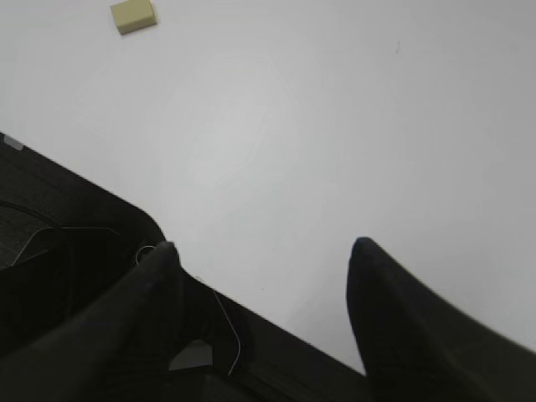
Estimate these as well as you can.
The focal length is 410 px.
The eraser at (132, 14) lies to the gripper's left.
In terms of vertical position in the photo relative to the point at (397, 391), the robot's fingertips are further up.
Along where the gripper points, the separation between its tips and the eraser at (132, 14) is 26.0 cm.
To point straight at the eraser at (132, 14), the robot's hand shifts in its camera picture up.
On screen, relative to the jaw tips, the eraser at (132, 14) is higher.
